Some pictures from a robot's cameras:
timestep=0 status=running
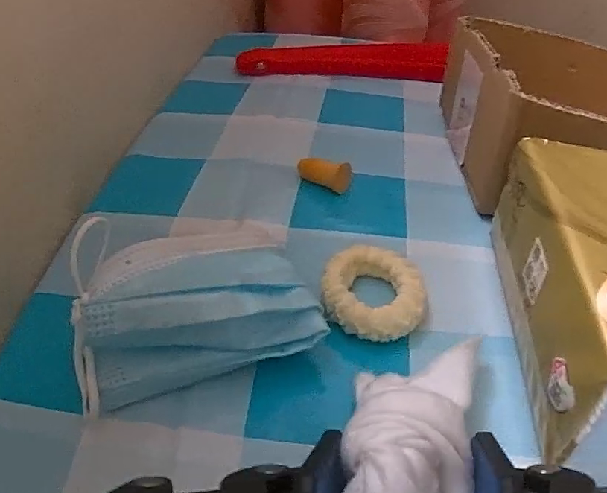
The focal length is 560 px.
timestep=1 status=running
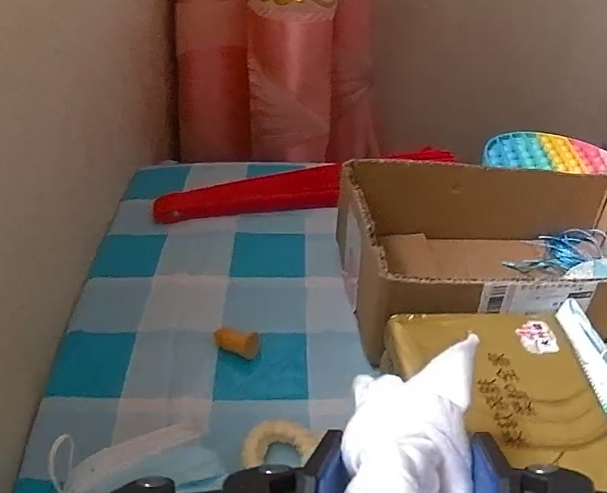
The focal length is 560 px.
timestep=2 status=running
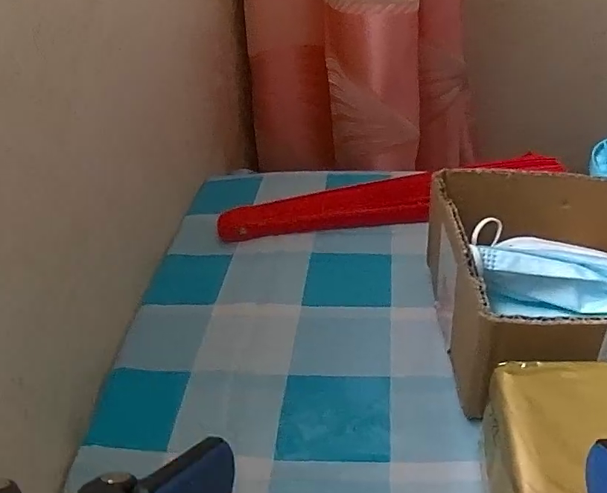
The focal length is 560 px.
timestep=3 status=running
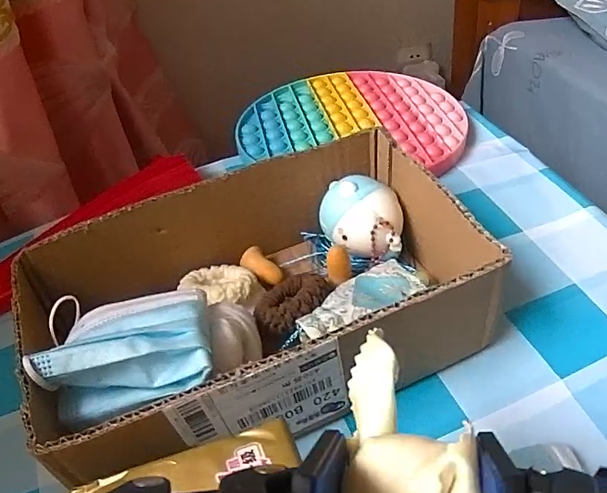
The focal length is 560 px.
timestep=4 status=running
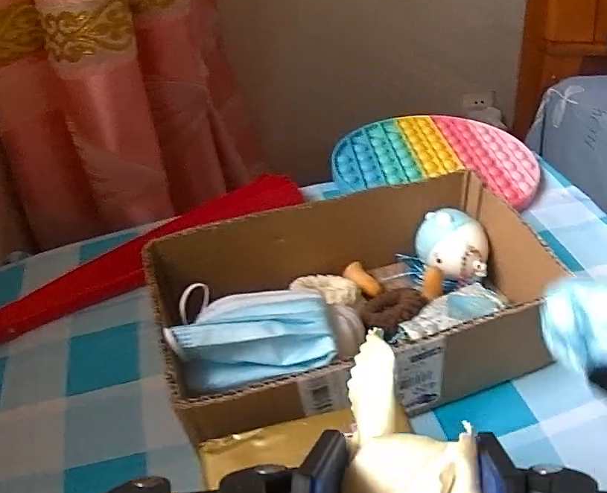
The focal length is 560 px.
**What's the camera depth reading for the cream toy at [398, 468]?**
12.2 centimetres

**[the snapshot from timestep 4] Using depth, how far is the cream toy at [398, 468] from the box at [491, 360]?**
17.6 centimetres

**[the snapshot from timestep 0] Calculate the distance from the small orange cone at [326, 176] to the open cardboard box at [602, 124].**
13.5 centimetres

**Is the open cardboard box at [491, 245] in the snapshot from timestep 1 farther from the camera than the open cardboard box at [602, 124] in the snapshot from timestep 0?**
yes

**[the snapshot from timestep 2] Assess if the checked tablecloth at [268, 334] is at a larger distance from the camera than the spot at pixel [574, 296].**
yes

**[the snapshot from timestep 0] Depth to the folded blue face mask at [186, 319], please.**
17.3 centimetres

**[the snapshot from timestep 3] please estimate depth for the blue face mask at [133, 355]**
21.6 centimetres

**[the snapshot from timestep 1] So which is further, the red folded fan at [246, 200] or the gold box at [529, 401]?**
the red folded fan

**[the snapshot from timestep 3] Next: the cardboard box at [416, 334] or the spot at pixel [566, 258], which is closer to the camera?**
the cardboard box at [416, 334]

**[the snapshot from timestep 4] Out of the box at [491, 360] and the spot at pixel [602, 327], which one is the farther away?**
the box at [491, 360]

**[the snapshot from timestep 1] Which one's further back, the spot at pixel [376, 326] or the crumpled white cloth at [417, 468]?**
the spot at pixel [376, 326]

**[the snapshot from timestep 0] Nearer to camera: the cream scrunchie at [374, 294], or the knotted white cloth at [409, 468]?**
the knotted white cloth

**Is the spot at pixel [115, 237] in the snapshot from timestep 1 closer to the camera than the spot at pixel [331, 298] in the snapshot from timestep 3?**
no

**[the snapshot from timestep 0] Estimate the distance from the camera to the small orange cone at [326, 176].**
27.5 centimetres

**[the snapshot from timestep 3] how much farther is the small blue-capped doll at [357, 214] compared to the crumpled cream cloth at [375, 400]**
15.9 centimetres

